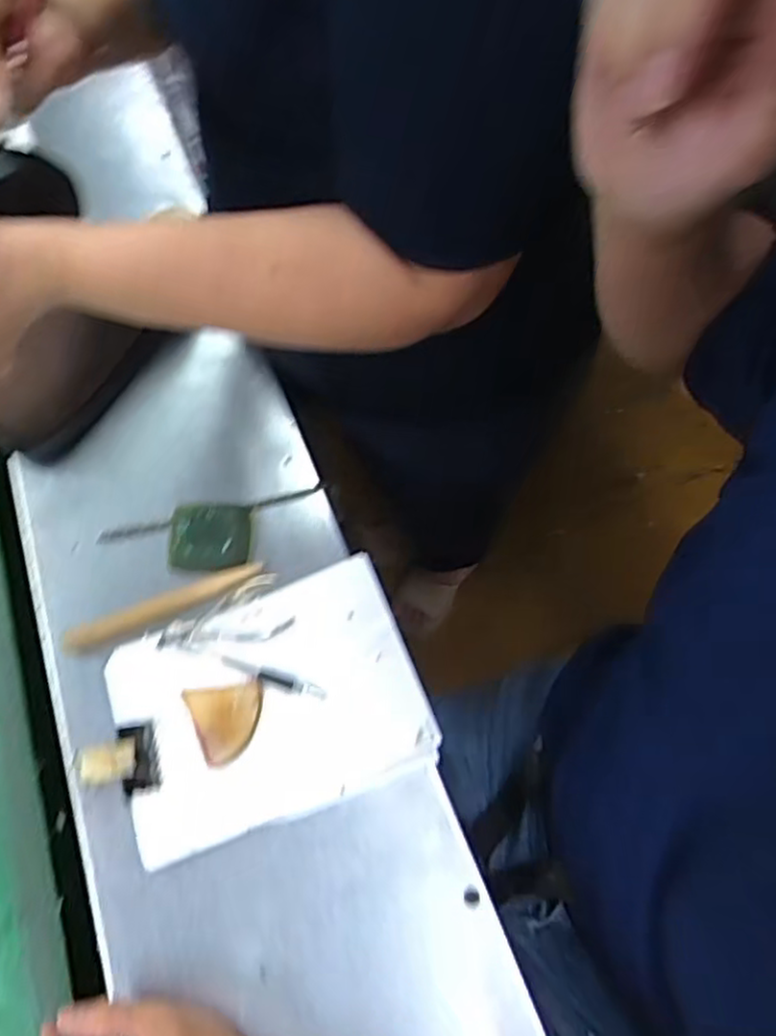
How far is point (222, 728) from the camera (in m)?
0.50
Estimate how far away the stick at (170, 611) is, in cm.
54.6
